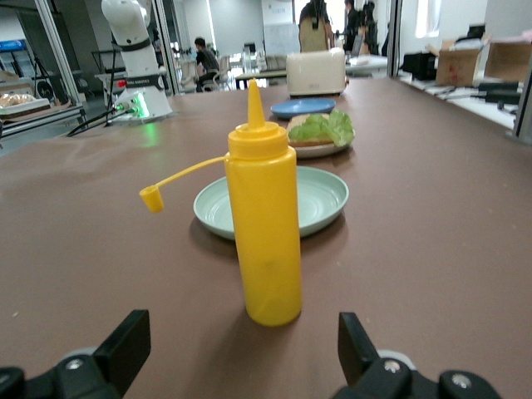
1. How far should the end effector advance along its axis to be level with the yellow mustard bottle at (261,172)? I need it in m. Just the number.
0.046
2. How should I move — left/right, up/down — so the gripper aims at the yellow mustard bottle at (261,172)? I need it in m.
0.007 right and 0.073 up
